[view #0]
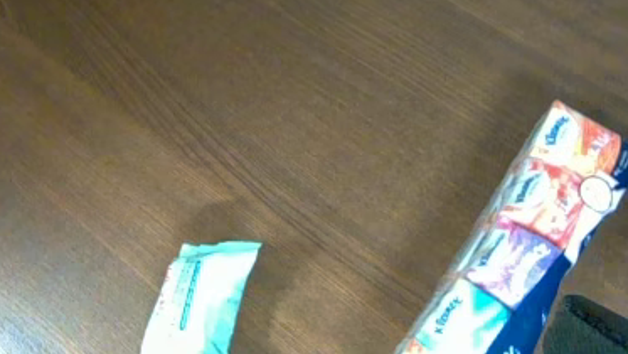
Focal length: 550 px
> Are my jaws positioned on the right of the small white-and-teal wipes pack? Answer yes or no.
yes
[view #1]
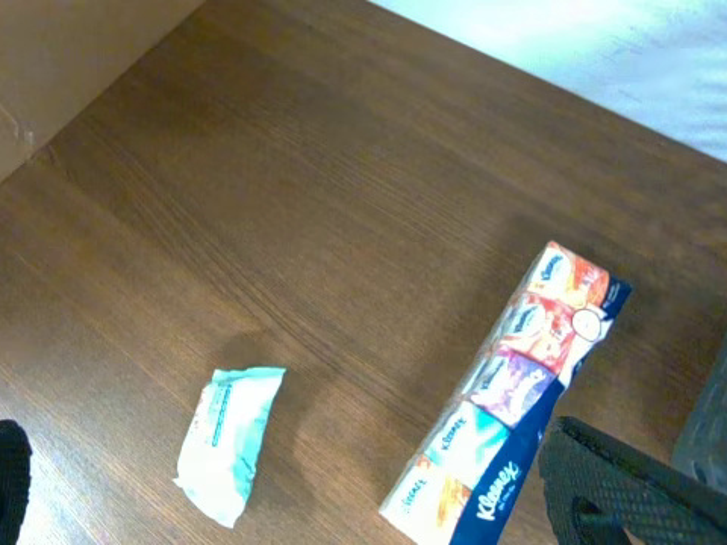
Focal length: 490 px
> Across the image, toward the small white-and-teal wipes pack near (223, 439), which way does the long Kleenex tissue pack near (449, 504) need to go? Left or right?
left
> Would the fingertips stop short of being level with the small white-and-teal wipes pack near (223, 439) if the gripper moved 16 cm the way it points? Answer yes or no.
yes
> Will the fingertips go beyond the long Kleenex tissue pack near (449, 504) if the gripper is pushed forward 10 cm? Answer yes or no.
no
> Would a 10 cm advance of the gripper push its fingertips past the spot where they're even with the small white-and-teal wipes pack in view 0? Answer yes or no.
no
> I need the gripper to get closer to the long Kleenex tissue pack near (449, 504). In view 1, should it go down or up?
down
